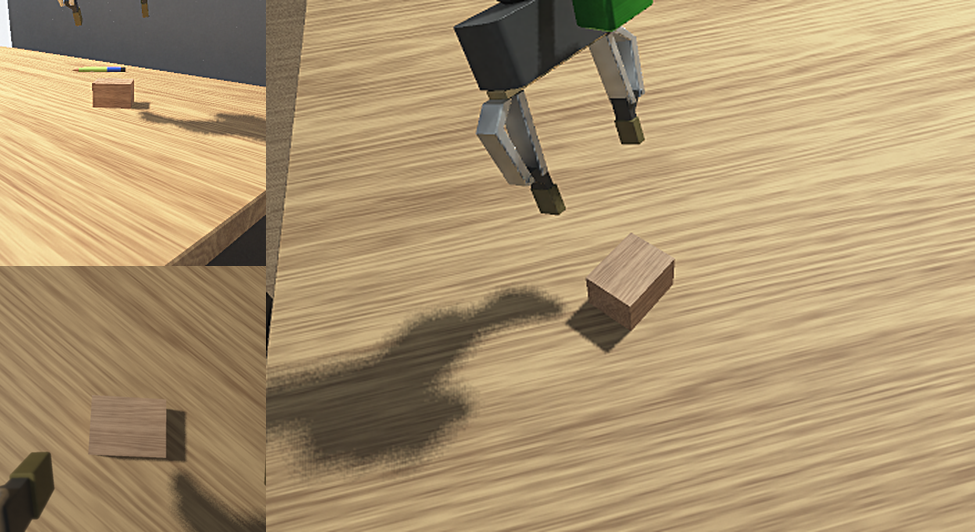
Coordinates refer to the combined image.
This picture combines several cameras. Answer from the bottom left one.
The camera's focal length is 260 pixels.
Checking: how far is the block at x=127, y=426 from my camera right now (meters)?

0.234 m.

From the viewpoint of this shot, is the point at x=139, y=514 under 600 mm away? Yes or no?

Yes.

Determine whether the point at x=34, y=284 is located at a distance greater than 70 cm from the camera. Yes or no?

No.

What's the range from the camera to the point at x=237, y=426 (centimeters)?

29.2 cm.

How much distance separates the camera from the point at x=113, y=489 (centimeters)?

26.3 cm.

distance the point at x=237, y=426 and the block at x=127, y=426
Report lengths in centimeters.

13.2 cm.

